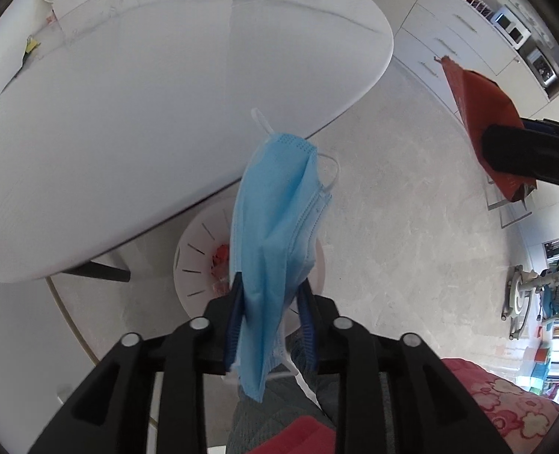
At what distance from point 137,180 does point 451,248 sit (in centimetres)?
145.7

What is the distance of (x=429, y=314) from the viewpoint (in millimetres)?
963

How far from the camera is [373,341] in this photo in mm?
73

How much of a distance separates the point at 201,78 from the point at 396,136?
1299 mm

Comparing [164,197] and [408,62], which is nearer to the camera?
[164,197]

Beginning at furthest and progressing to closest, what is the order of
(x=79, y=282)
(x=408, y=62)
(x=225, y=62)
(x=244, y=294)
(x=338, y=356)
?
(x=408, y=62) → (x=79, y=282) → (x=225, y=62) → (x=244, y=294) → (x=338, y=356)

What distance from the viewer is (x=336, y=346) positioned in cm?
7.7

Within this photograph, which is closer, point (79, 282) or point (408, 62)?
point (79, 282)

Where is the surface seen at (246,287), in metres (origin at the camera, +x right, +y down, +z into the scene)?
(-0.017, 0.031, 0.114)

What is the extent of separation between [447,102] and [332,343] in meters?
2.156

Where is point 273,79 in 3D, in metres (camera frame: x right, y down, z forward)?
(-0.005, -0.139, 0.185)

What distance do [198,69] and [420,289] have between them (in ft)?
4.037

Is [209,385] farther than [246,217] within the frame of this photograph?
Yes

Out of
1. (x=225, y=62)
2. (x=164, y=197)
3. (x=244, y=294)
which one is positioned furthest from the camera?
(x=225, y=62)

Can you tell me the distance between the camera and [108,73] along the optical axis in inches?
6.39

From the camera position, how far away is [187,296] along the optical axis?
344mm

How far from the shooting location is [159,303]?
2.560 feet

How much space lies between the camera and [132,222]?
13.9 cm

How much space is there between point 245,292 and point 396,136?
1382mm

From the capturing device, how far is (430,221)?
1.065m

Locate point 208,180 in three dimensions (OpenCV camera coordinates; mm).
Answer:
(-51, -33, 155)

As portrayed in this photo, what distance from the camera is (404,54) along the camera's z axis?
4.175 ft

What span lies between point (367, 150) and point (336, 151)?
18.9cm
